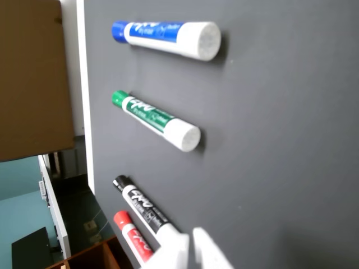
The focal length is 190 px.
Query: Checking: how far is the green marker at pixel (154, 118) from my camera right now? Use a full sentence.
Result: The distance from the camera to the green marker at pixel (154, 118) is 14.5 centimetres.
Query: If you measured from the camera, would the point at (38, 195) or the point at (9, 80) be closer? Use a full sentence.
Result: Looking at the point at (38, 195) and the point at (9, 80), the camera sits closer to the point at (9, 80).
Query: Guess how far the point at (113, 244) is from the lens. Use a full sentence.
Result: Looking through the camera, the point at (113, 244) is about 187.2 centimetres away.
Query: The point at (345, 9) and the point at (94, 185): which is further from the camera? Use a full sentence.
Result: Between the point at (345, 9) and the point at (94, 185), the greater distance from the camera belongs to the point at (94, 185).
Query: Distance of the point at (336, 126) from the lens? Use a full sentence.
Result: Looking through the camera, the point at (336, 126) is about 7.3 centimetres away.
